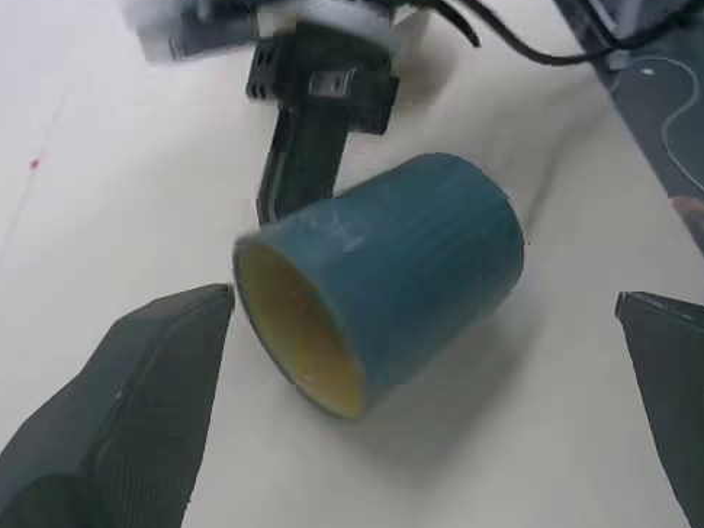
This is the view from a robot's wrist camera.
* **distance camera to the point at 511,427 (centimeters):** 21.7
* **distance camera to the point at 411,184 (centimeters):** 20.8
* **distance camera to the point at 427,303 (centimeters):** 19.0
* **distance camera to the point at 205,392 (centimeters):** 8.6
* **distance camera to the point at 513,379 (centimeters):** 22.9
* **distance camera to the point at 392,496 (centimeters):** 21.0
